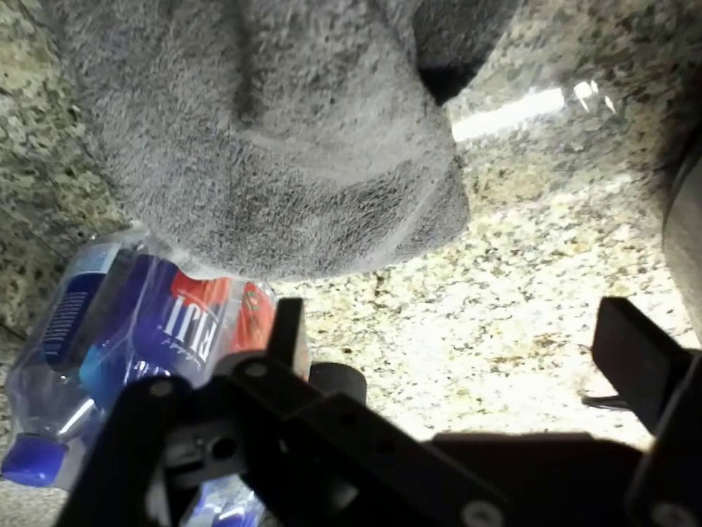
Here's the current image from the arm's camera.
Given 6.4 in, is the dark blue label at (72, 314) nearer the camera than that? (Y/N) N
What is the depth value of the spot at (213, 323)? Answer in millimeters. 366 mm
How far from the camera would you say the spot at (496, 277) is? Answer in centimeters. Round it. 42 cm
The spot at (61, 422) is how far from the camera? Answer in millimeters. 328 mm
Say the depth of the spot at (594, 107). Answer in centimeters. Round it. 31 cm
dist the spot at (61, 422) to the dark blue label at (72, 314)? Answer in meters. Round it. 0.07 m
